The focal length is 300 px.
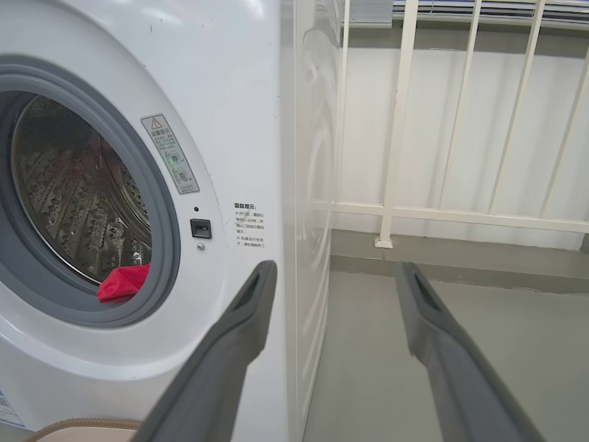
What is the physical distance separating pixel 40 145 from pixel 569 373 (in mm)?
1336

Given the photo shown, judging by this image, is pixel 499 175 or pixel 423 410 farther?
pixel 499 175

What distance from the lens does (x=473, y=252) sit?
1.21m

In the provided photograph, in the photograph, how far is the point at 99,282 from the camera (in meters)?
0.55

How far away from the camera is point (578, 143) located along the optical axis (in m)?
1.13

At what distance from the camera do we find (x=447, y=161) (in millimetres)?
1145

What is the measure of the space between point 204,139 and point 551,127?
4.517ft

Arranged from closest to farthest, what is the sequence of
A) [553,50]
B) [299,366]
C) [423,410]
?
[299,366] → [423,410] → [553,50]

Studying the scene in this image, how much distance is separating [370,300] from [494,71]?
0.99 m

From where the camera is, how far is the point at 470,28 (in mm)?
1007

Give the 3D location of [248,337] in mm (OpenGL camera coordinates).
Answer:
(-12, -31, -79)

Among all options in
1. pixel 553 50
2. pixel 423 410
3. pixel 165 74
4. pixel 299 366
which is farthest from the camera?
pixel 553 50

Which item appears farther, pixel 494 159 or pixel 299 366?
pixel 494 159

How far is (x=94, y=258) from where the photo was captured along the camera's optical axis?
70.3 centimetres

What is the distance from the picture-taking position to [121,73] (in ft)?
1.03

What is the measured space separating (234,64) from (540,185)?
138.9 cm

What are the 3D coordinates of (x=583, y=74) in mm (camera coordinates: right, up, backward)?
(945, 488, -894)

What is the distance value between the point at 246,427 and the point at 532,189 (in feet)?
4.50

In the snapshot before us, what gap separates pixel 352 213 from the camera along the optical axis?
1.29 meters

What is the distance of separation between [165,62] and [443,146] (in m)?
1.21

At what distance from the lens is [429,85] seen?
119.3 cm

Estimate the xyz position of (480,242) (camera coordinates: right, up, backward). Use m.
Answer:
(0.858, -0.098, -1.303)

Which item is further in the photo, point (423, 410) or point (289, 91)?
point (423, 410)
